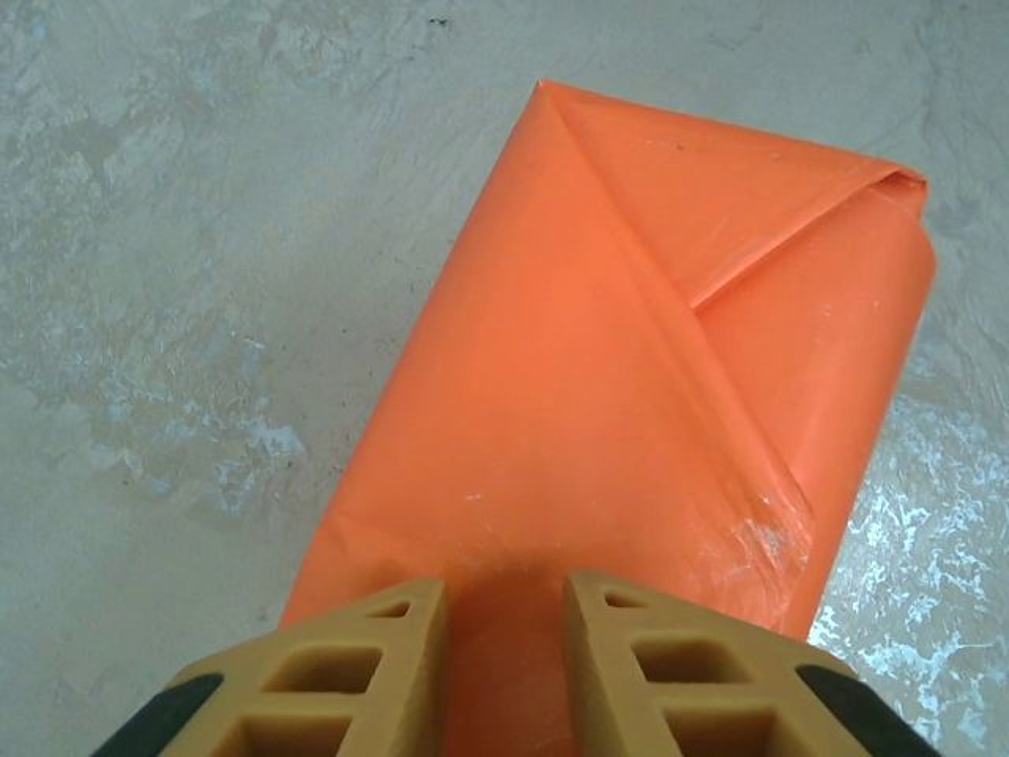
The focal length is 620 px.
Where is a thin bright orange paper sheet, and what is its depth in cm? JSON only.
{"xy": [642, 382], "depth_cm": 9.7}
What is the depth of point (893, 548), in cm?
23.5
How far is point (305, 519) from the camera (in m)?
0.248
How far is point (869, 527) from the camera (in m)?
0.237
